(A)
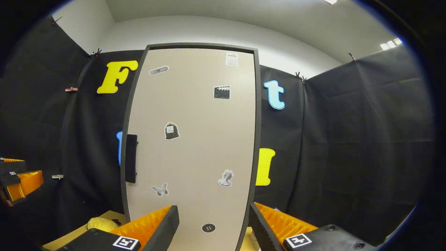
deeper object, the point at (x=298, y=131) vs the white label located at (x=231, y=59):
the point at (x=298, y=131)
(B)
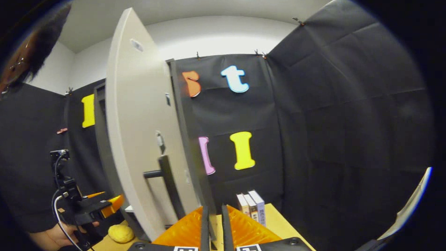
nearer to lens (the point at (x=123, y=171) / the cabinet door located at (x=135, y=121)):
the point at (x=123, y=171)
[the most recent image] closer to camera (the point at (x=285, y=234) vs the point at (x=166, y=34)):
the point at (x=285, y=234)
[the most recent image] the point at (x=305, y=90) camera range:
80 centimetres
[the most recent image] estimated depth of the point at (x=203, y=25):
120 centimetres
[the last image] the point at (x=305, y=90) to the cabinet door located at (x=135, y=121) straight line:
92 centimetres
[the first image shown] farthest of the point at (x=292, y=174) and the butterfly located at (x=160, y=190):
the point at (x=292, y=174)
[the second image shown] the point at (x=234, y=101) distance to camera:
107 centimetres
